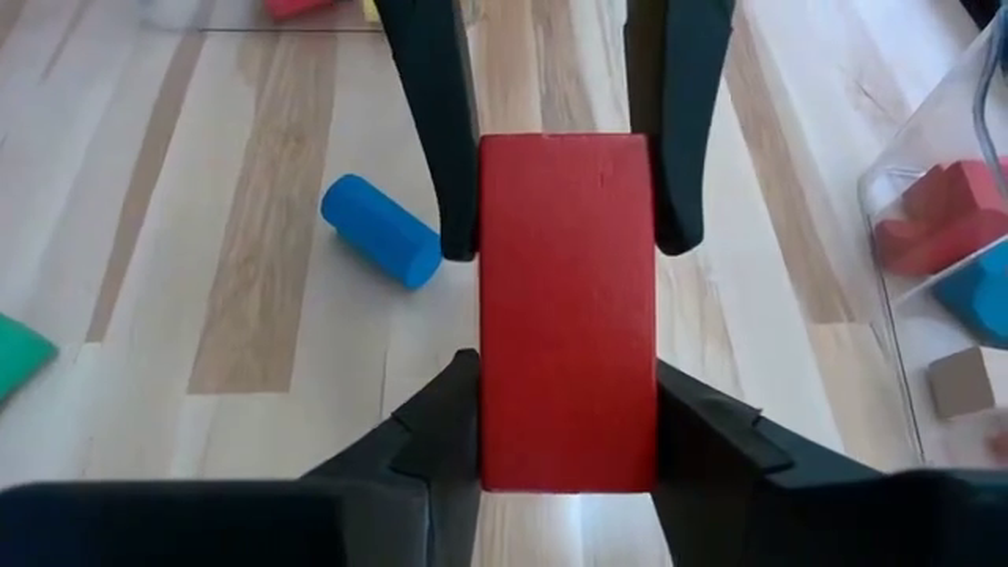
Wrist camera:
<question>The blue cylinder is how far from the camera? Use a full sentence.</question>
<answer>The estimated depth of the blue cylinder from the camera is 25.2 centimeters.</answer>
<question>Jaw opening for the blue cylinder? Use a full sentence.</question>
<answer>The true width of the blue cylinder is 3.2 centimeters.</answer>
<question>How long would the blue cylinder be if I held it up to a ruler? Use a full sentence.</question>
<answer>The estimate for the length of the blue cylinder is 6.7 centimeters.</answer>
